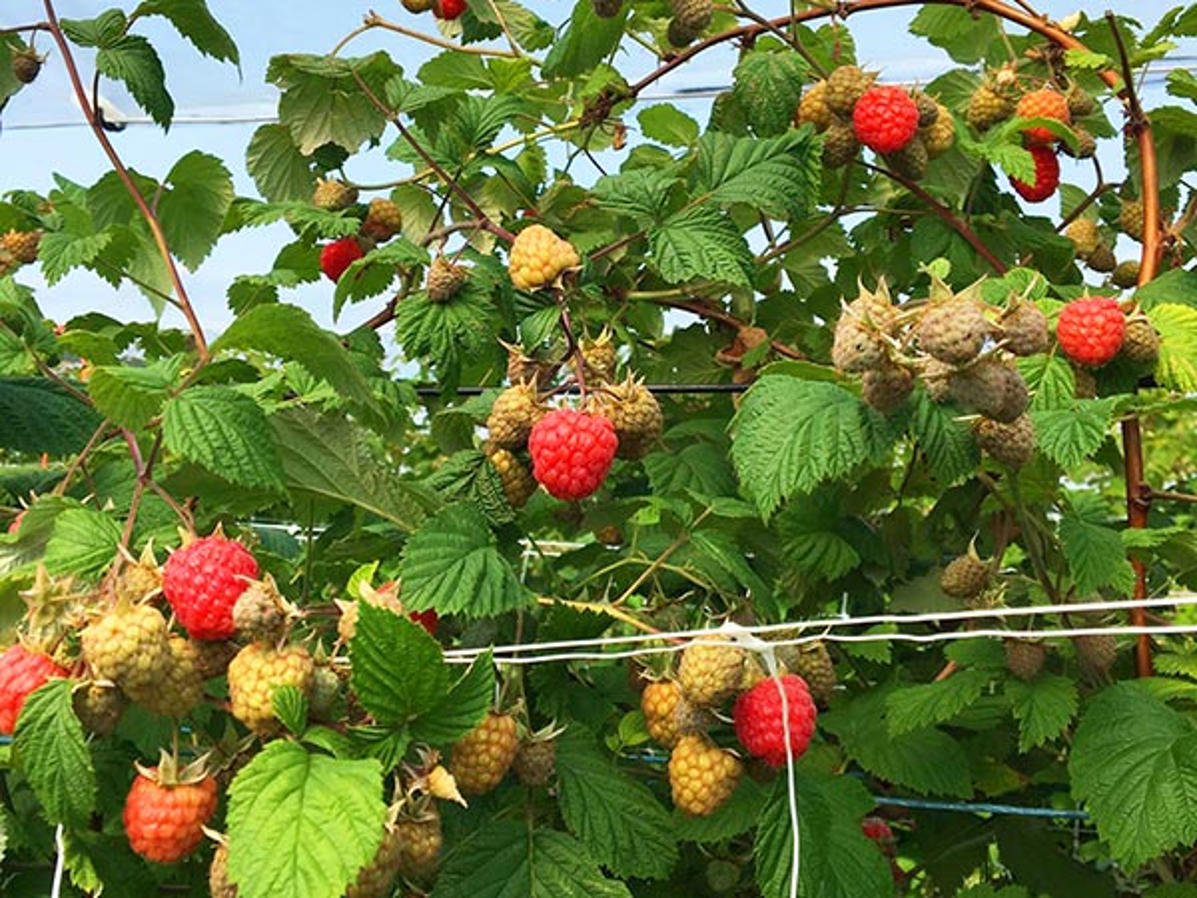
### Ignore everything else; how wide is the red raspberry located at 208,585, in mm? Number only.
20

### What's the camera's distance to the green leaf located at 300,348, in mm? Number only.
607

